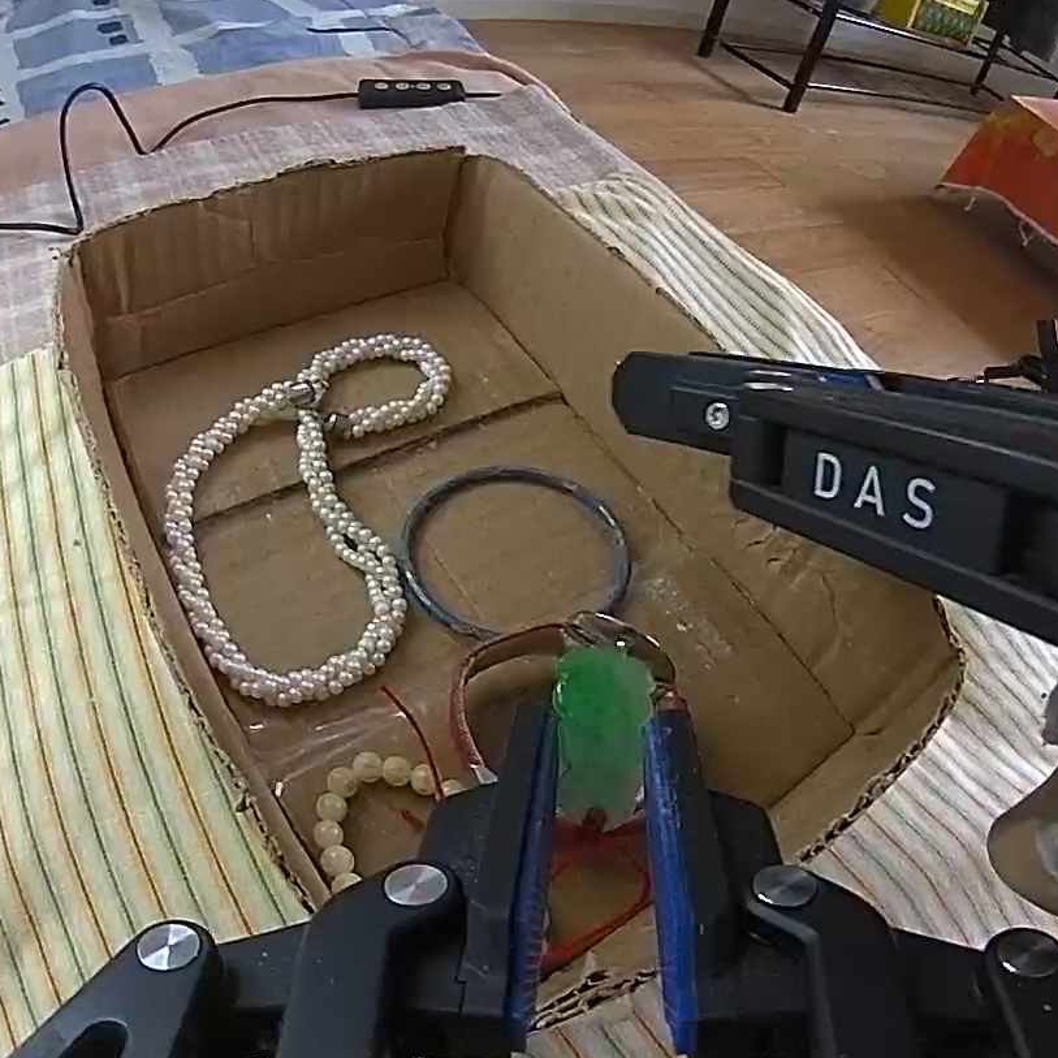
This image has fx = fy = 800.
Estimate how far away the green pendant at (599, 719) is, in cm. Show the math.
Actual size ≈ 2.7 cm
Edge pixels: (588, 811), (610, 641)
Apparent size = √((610 - 588)² + (811 - 641)²) = 171 px
Depth = focal length × actual size / apparent size = 800 × 2.7 / 171 = 12.6 cm
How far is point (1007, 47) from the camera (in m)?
2.04
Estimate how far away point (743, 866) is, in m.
0.08
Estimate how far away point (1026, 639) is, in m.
0.29
